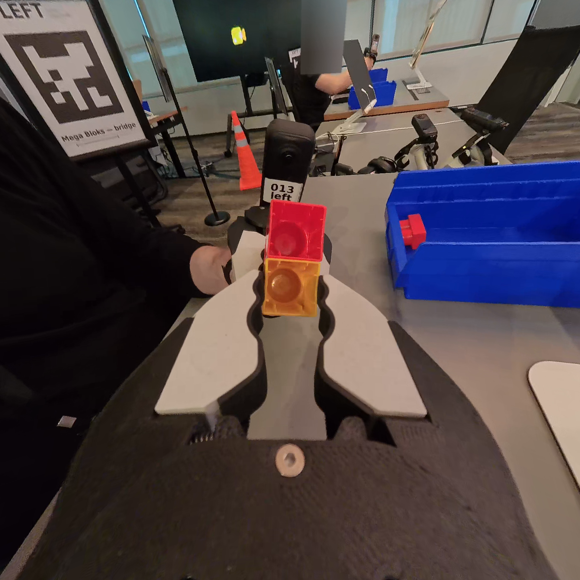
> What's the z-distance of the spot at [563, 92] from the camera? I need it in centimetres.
346.3 cm
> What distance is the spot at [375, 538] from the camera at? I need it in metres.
0.041 m
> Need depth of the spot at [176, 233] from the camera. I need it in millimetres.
386 mm
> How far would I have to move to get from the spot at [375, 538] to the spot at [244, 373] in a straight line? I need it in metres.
0.046 m
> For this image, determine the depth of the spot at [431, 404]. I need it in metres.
0.065 m
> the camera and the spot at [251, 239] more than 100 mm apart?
Yep
